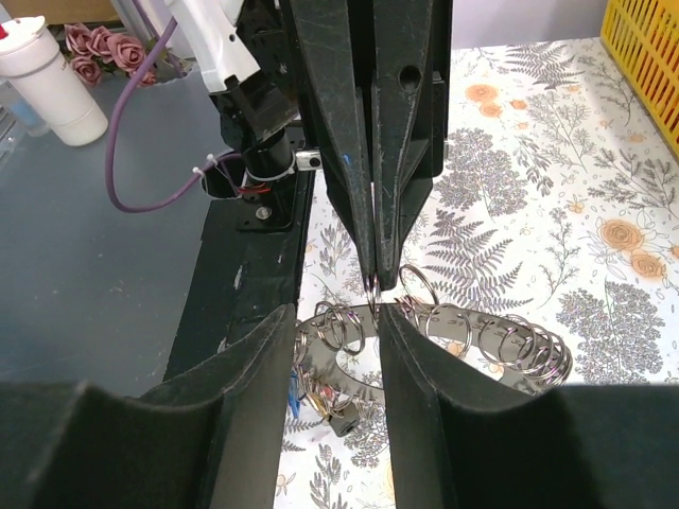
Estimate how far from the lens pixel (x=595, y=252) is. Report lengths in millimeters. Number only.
422

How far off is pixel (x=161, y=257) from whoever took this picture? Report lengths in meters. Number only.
0.496

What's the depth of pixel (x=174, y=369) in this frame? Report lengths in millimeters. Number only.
410

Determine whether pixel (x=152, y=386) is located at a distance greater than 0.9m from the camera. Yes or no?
No.

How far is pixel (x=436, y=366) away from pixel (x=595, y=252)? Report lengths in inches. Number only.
16.2

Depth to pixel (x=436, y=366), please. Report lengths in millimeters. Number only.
88

